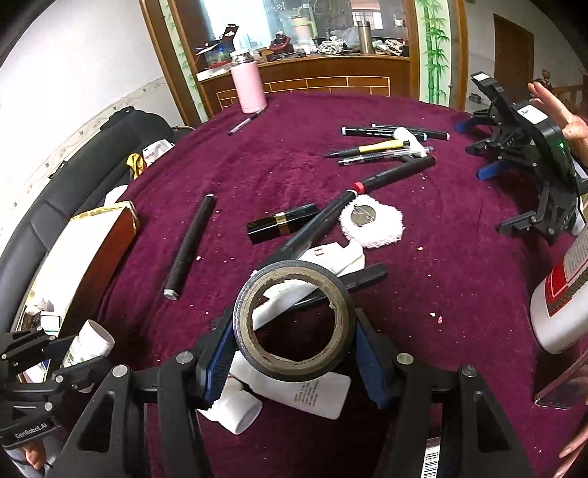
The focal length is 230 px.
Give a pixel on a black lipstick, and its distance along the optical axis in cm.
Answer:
[282,223], 22.3 cm

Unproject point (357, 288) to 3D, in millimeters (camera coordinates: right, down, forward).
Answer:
(51, 39, 176)

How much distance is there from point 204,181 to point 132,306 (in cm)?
21.6

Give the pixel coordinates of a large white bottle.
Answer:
(569,293)

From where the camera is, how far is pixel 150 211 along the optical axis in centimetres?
32.0

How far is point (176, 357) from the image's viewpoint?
2.81 inches

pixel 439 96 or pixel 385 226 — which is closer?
pixel 385 226

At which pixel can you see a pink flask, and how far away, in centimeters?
[249,86], 48.3 centimeters

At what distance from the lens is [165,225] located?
28.5cm

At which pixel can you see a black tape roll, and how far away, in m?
(294, 322), 0.172 m

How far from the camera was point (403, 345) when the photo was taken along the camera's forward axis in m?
0.14

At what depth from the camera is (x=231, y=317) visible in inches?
4.12

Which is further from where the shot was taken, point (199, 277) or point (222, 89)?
point (222, 89)

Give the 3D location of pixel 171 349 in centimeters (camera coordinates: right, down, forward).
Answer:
(-11.0, 9.7, 16.8)

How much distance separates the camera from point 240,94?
504mm

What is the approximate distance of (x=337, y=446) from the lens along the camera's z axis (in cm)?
10.3

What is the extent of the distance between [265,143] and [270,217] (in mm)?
221

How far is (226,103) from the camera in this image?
121.0 cm

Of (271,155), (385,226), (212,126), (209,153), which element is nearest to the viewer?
(385,226)

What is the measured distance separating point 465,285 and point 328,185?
0.19m

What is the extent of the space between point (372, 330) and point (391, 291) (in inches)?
3.62
